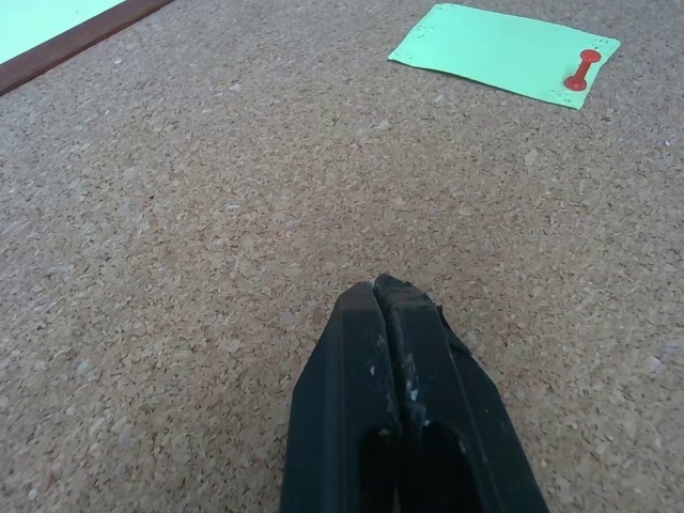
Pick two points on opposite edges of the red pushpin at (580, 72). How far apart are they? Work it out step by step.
True span ~ 1.5 cm
Opposite edges: (572, 90), (592, 49)
Apparent span = sqrt((592 - 572)**2 + (90 - 49)**2) = 46 px
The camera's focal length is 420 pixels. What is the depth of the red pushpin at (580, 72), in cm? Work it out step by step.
Distance from the camera = focal length * true span / apparent span = 420 * 1.5 / 46 = 13.7 cm
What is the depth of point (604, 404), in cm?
8.9
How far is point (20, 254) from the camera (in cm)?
11.8
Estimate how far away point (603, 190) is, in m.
0.123
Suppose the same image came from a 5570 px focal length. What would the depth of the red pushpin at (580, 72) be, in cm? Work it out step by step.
Distance from the camera = focal length * true span / apparent span = 5570 * 1.5 / 46 = 181.6 cm
